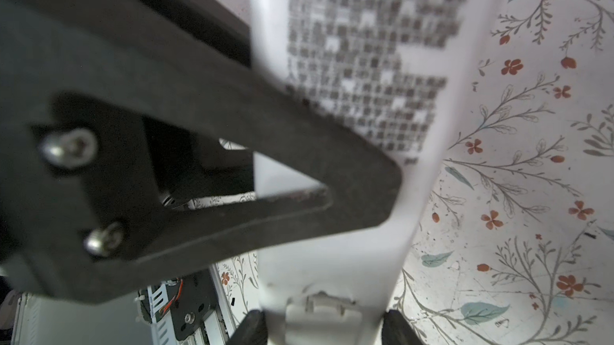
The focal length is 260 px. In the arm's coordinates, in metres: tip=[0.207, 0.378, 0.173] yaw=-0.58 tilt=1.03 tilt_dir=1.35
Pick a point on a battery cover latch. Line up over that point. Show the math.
Battery cover latch: pixel (323, 302)
Spot straight below the gripper: (321, 324)
Error right in the image ≈ 0.008 m
Error up in the image ≈ 0.006 m
Image right, in the arm's axes = (cos(yaw), sin(yaw)) = (cos(-0.58), sin(-0.58)) = (0.836, -0.548)
Image up, in the arm's axes = (-sin(yaw), cos(yaw)) = (0.548, 0.836)
Move = error right * image right + error up * image up = 0.008 * (0.836, -0.548) + 0.006 * (0.548, 0.836) = (0.010, 0.001) m
Goal = tip + move = (0.207, 0.378) + (0.010, 0.001) = (0.217, 0.379) m
Length of the move = sqrt(0.010^2 + 0.001^2) = 0.010 m
Lined up before moving (within 0.02 m)? 0.010 < 0.02, so yes
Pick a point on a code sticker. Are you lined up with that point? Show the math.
Code sticker: pixel (366, 47)
Spot straight below the gripper: (321, 324)
Error right in the image ≈ 0.044 m
Error up in the image ≈ 0.046 m
Image right, in the arm's axes = (cos(yaw), sin(yaw)) = (cos(-0.58), sin(-0.58)) = (0.836, -0.548)
Image up, in the arm's axes = (-sin(yaw), cos(yaw)) = (0.548, 0.836)
Move = error right * image right + error up * image up = 0.044 * (0.836, -0.548) + 0.046 * (0.548, 0.836) = (0.062, 0.014) m
Goal = tip + move = (0.207, 0.378) + (0.062, 0.014) = (0.269, 0.392) m
Length of the move = sqrt(0.062^2 + 0.014^2) = 0.064 m
Lined up (within 0.02 m)? 0.064 >= 0.02, so no
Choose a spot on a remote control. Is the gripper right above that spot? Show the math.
Remote control: pixel (334, 268)
Spot straight below the gripper: (321, 324)
Error right in the image ≈ 0.016 m
Error up in the image ≈ 0.014 m
Image right, in the arm's axes = (cos(yaw), sin(yaw)) = (cos(-0.58), sin(-0.58)) = (0.836, -0.548)
Image up, in the arm's axes = (-sin(yaw), cos(yaw)) = (0.548, 0.836)
Move = error right * image right + error up * image up = 0.016 * (0.836, -0.548) + 0.014 * (0.548, 0.836) = (0.021, 0.003) m
Goal = tip + move = (0.207, 0.378) + (0.021, 0.003) = (0.228, 0.381) m
Length of the move = sqrt(0.021^2 + 0.003^2) = 0.021 m
Lined up (within 0.02 m)? 0.021 >= 0.02, so no
